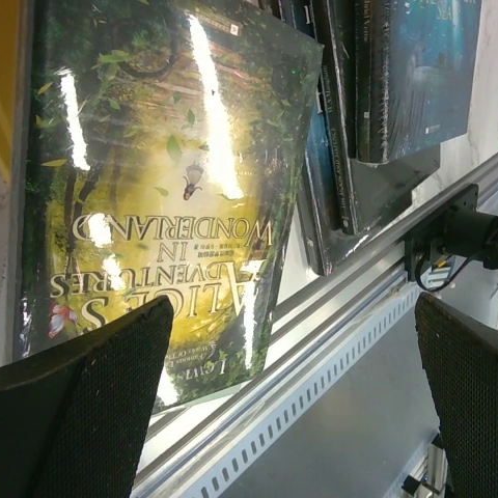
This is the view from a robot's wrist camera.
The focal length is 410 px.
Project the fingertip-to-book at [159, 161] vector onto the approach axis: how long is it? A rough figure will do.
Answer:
7 cm more.
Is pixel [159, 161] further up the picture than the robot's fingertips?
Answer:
Yep.
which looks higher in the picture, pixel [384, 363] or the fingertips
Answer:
The fingertips are higher in the picture.
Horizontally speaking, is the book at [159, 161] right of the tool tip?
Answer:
Nope.
